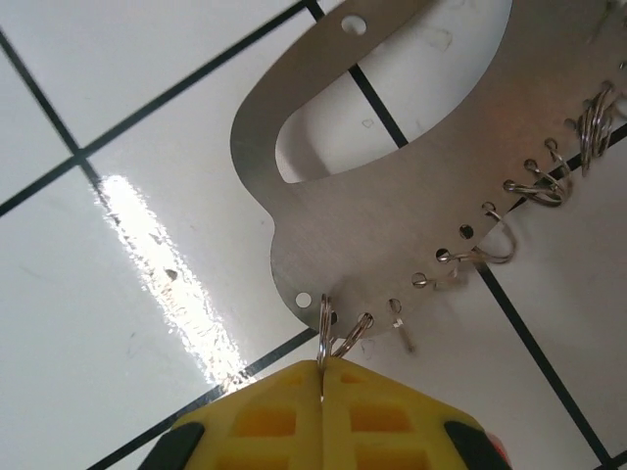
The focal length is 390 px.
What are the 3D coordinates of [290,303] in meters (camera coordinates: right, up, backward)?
(-0.008, -0.022, -0.132)

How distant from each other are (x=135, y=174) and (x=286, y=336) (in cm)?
8.0

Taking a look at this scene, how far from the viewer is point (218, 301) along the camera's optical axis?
14.1 cm

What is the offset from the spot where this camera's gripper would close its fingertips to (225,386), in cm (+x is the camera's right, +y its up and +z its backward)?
(-3.4, -2.0, -4.9)

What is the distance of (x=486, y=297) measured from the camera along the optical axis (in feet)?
0.454

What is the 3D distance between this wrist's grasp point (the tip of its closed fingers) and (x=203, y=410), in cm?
3.3

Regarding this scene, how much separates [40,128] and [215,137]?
6.5 cm

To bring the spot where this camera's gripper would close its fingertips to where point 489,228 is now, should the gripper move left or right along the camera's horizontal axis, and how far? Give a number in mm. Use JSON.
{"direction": "right", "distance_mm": 56}

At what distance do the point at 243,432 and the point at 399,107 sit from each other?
11.4 centimetres

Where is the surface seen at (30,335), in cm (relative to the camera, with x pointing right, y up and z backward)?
(-10.6, -3.6, -14.3)

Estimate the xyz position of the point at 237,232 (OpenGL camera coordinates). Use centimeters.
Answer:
(-2.7, 0.2, -14.0)

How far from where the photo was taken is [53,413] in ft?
0.473

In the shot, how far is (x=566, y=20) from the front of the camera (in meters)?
0.128

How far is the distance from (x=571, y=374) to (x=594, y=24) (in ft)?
0.396

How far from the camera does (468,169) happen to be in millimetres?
127

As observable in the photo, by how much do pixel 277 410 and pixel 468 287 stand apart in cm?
9.3

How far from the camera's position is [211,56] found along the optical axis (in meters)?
0.137

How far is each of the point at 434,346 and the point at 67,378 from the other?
0.449ft

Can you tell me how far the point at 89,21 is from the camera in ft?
0.453

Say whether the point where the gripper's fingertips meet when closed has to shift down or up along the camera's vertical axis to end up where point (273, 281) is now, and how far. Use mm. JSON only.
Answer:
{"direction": "up", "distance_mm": 19}

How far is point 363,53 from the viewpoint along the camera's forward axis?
5.32 inches

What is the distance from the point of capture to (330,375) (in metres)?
0.080
